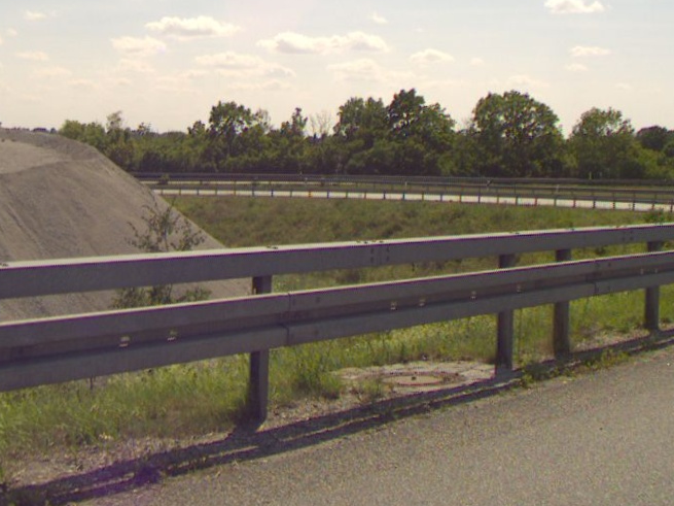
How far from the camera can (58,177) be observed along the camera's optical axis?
47078 millimetres

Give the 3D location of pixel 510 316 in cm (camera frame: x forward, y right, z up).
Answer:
(883, 134, -48)

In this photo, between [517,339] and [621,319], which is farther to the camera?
[621,319]

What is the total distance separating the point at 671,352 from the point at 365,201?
73212 mm

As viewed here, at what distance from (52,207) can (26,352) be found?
10.2 m

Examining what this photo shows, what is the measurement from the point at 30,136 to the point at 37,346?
26.5 meters

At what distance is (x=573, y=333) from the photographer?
9.82 m

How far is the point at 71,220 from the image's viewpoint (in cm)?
4501

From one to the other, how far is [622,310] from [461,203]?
61.8 m

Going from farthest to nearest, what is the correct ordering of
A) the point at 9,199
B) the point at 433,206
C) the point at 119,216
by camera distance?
the point at 433,206
the point at 119,216
the point at 9,199

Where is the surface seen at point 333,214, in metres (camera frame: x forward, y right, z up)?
(78.88, -0.51, 2.79)

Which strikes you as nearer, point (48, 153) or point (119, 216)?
point (119, 216)

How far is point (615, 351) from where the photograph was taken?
8980 millimetres

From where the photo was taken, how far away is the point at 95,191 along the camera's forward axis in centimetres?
4805

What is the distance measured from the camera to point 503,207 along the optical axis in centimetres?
6915

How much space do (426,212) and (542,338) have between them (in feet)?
214

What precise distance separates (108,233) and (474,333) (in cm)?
3765

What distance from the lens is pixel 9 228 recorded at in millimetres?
42573

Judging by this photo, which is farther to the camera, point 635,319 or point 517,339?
point 635,319

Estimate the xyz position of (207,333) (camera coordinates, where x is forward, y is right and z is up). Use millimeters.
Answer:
(43843, -5585, -3331)

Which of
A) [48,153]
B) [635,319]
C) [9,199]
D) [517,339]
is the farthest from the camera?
[48,153]

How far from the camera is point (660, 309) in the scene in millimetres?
12145

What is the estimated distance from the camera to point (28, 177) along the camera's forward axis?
150 feet
